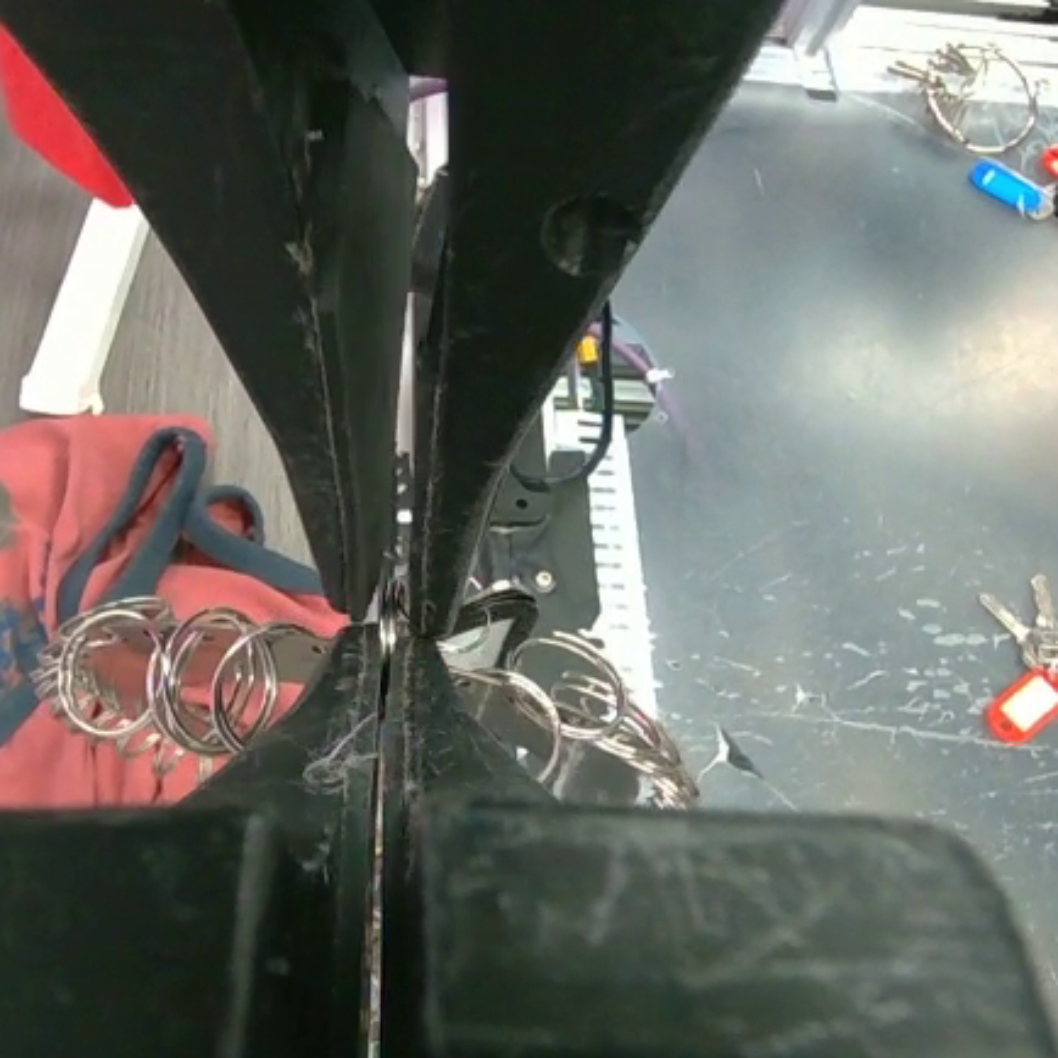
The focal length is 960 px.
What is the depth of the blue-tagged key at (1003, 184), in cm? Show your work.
True size: about 5.6 cm
Edge pixels: (973, 167), (1050, 210)
Size in the image = sqrt((1050 - 973)^2 + (210 - 167)^2) = 88 px
Depth = focal length * true size / size in the image = 960 * 5.6 / 88 = 61.1 cm
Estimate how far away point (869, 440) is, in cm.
54.0
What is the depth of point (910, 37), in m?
0.69
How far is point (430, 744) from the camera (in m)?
0.10
